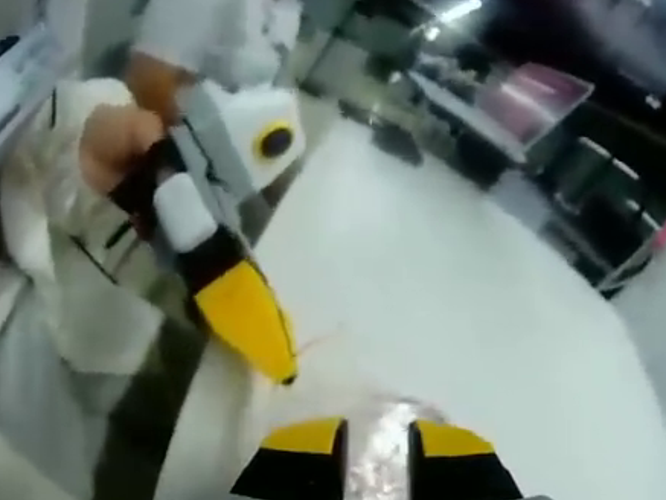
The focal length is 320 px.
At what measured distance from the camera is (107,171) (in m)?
0.16

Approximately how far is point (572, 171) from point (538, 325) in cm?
357.0

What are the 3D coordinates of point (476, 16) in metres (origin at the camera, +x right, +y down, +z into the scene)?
(1.582, -2.830, 2.837)

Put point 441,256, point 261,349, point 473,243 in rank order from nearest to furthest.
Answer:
point 261,349 < point 441,256 < point 473,243

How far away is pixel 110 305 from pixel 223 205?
21.6cm

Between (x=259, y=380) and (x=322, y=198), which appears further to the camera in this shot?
(x=322, y=198)

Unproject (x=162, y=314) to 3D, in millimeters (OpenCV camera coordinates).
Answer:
(-202, 72, 339)

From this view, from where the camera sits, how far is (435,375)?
0.21m

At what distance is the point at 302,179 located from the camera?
315mm

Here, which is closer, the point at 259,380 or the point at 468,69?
the point at 259,380

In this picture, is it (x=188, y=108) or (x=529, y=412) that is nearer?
(x=188, y=108)

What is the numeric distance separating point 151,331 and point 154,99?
305 mm

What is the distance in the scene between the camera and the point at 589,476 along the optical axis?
19.9 cm

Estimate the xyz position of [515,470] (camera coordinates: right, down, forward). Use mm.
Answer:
(135, 166, 175)

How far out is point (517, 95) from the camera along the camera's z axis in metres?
0.68

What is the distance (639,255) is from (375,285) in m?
2.82

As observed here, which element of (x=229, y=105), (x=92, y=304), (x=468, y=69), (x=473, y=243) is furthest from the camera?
(x=468, y=69)

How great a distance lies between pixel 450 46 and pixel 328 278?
4.03 metres

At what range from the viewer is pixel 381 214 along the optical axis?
34.3 cm

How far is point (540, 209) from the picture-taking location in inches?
75.83

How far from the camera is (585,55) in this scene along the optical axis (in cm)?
239.3

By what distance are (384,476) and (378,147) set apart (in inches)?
18.27

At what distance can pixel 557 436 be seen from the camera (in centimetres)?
22.3
